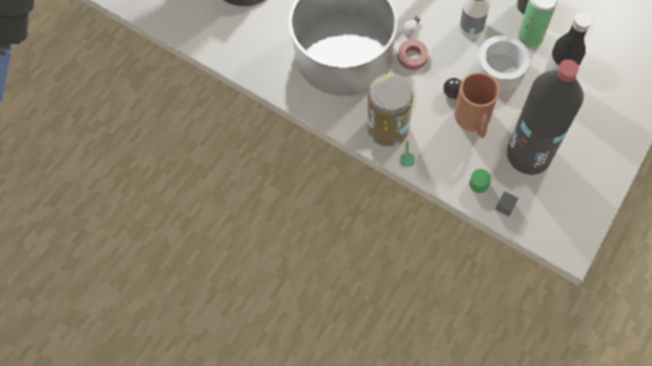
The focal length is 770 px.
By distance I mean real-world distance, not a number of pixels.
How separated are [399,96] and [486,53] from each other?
0.906ft

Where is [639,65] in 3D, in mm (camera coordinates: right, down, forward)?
(637, -239, 1504)

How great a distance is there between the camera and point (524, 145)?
1335mm

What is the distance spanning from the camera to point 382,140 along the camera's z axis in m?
1.428

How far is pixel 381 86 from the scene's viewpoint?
4.403 feet

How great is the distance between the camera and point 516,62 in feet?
4.960

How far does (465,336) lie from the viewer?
2.036 metres

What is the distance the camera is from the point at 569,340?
6.620 feet

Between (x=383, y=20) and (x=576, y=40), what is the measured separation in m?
0.392

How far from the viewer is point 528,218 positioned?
4.547 ft

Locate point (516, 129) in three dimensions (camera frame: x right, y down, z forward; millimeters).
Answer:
(338, -95, 1341)

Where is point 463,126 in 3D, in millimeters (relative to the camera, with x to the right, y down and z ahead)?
(263, -108, 1453)

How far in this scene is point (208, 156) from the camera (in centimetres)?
227.2

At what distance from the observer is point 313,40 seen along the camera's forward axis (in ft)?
5.077
